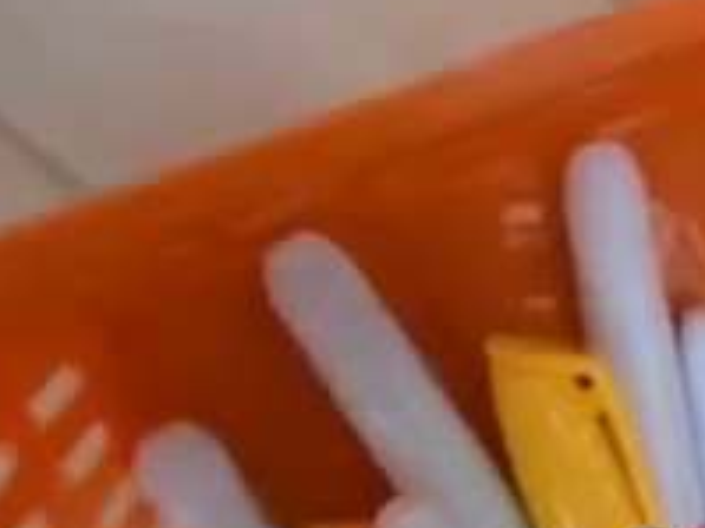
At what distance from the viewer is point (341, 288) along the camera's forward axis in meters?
0.136

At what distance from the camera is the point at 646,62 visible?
8.8 cm

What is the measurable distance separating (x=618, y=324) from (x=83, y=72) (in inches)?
2.64

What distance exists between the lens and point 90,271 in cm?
8.7

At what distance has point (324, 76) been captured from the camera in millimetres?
142

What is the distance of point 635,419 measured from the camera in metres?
0.139

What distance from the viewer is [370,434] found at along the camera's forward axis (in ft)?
0.453

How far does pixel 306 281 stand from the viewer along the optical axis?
0.447 feet

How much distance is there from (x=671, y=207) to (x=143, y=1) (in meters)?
0.067

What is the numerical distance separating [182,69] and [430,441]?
51 mm

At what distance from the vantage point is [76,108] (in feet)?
0.458

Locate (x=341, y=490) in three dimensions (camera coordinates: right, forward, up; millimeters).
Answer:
(-1, 147, -29)

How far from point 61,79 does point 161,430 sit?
41 mm

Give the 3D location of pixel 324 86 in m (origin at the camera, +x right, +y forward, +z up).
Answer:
(-0.003, 0.142, 0.021)

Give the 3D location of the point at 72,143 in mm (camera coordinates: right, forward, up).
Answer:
(-30, 140, 13)

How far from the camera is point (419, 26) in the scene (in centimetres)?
14.2

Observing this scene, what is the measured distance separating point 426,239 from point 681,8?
60mm
